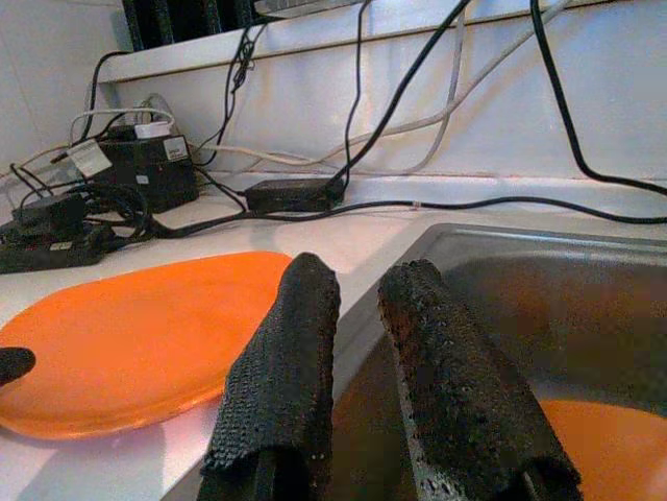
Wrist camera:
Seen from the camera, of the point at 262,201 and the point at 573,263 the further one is the point at 262,201.
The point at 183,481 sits one hundred ninety millimetres from the camera.
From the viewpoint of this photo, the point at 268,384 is sixty-one millimetres away.
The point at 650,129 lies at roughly three hundred eighty-two millimetres from the camera.
